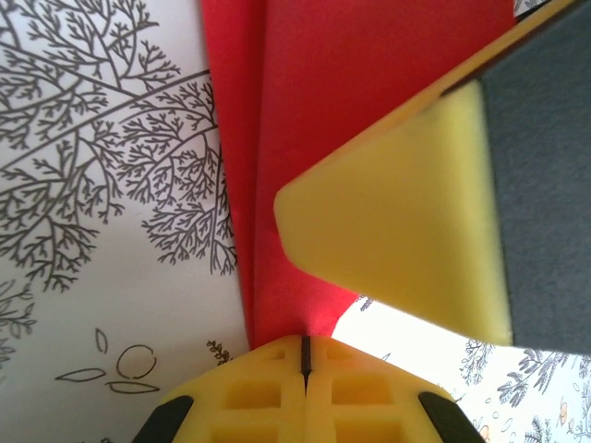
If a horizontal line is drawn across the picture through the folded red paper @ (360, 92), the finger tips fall below it.
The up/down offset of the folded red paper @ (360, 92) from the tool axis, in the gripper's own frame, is 6 centimeters up.
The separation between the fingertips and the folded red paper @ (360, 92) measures 7 centimeters.
